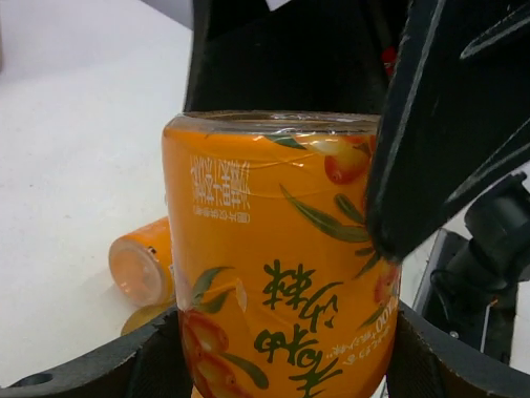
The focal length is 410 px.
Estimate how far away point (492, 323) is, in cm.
48.7
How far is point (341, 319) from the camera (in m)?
0.095
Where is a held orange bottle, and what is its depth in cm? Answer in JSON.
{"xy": [278, 284], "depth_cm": 8.8}
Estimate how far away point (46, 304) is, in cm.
31.8
